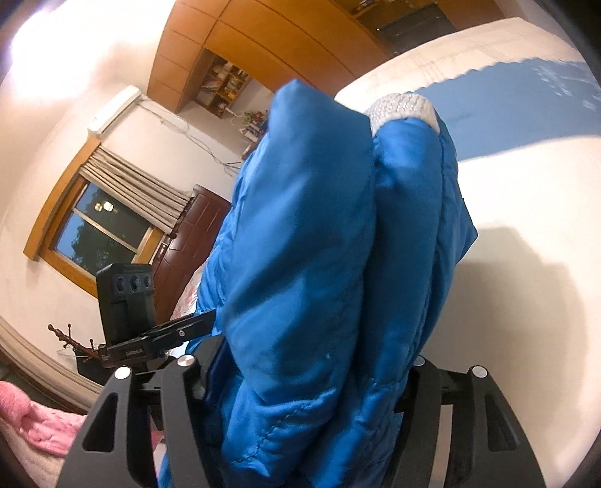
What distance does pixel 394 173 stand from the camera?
2.40 inches

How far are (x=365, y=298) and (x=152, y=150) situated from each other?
3246mm

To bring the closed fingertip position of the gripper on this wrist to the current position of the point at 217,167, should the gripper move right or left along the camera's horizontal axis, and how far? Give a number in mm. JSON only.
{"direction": "left", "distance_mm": 1112}

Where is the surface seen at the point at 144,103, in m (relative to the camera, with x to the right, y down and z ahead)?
(-2.210, -2.128, 2.149)

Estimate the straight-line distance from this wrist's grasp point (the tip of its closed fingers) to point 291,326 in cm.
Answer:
7.5

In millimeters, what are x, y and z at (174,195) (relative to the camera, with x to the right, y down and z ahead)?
(-1503, -699, 2378)

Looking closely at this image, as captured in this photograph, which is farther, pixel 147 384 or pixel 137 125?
pixel 137 125

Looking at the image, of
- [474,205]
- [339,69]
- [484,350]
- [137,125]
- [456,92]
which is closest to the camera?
[484,350]

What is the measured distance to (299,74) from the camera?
1.623 m

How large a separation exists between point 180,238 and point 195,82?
6.646 feet

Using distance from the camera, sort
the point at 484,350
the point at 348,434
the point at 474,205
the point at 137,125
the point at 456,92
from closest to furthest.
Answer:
the point at 348,434 → the point at 484,350 → the point at 474,205 → the point at 456,92 → the point at 137,125

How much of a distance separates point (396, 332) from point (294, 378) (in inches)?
1.26

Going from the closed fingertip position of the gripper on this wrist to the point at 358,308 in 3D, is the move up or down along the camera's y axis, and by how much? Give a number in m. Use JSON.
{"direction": "up", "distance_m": 0.021}

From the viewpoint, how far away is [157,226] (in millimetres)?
2284

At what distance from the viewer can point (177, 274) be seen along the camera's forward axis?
7.753 ft

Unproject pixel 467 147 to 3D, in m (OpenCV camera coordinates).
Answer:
(0.212, -0.136, 0.212)

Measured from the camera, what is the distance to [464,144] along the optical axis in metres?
0.218

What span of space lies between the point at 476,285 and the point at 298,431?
178mm

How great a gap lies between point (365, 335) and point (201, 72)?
3194mm

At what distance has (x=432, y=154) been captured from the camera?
0.061 meters

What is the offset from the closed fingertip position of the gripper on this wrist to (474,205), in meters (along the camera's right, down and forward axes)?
(0.176, -0.086, 0.053)

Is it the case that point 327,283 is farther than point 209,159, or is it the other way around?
point 209,159

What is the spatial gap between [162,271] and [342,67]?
2741mm

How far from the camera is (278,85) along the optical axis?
70.41 inches

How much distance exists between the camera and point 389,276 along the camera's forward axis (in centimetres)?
6.1

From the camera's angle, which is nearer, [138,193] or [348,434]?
[348,434]

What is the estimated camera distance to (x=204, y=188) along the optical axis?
255.0cm
